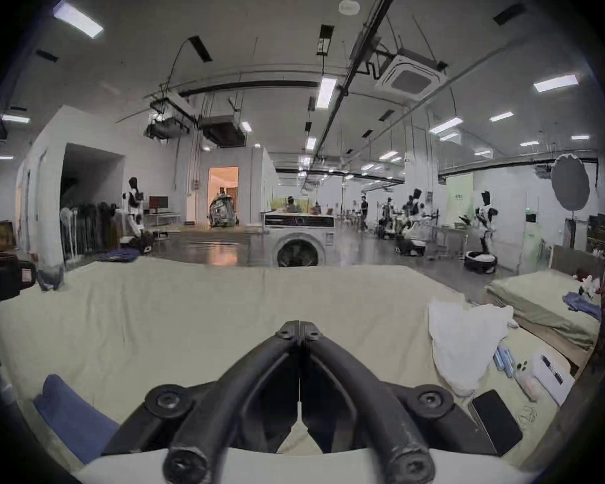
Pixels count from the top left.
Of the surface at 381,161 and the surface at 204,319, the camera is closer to the surface at 204,319.
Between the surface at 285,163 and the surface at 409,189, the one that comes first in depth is the surface at 409,189.
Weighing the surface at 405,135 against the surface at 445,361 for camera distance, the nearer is the surface at 445,361.
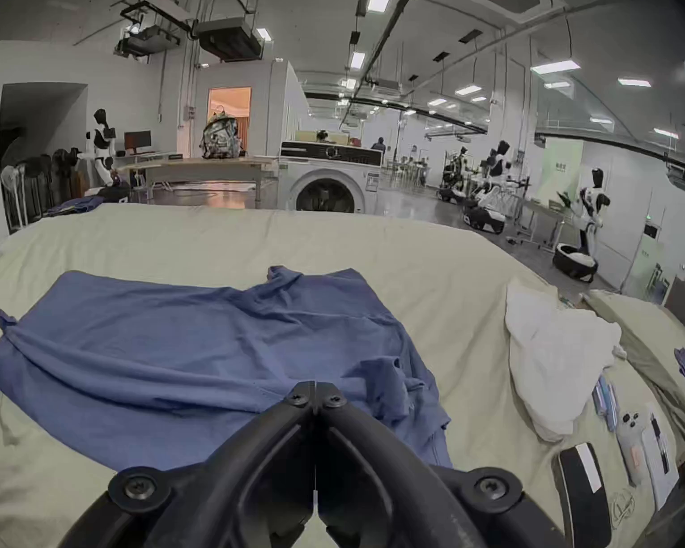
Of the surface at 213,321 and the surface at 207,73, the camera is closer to the surface at 213,321.
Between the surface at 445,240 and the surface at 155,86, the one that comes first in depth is the surface at 445,240.
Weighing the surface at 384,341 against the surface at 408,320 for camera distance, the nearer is the surface at 384,341.
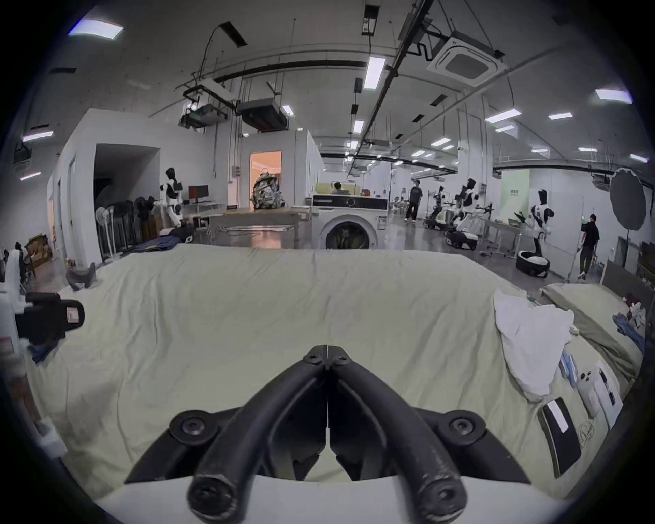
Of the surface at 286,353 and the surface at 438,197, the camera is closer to the surface at 286,353.
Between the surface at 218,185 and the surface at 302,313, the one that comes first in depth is the surface at 302,313.
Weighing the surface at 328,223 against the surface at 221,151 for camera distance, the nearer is the surface at 328,223.
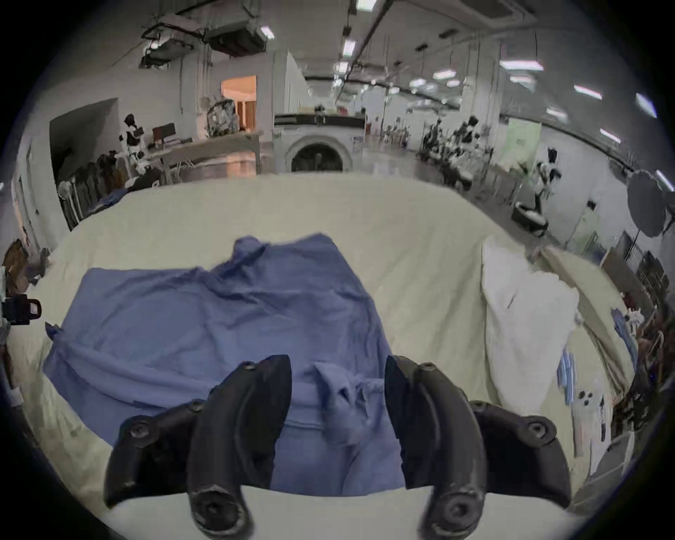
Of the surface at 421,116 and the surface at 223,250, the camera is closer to the surface at 223,250.
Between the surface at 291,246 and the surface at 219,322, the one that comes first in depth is the surface at 219,322.
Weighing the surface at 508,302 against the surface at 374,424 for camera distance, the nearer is the surface at 374,424.
